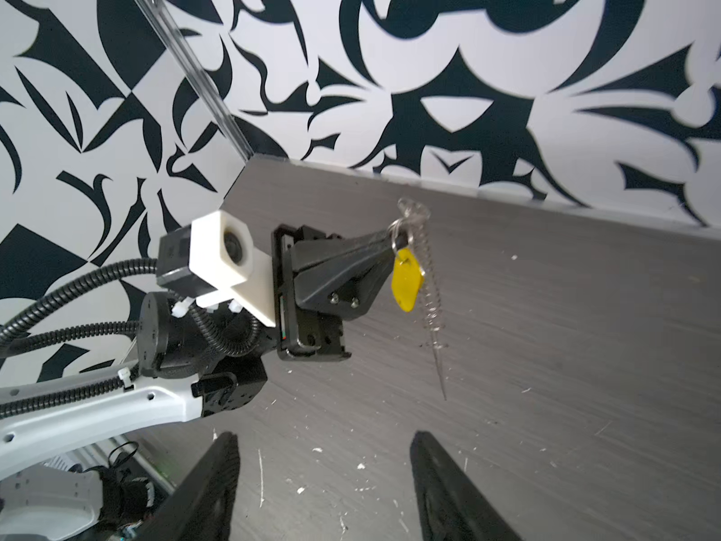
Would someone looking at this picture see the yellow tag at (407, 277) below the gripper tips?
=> no
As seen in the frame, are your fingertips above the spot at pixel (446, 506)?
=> yes
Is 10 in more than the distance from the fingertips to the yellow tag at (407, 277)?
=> yes
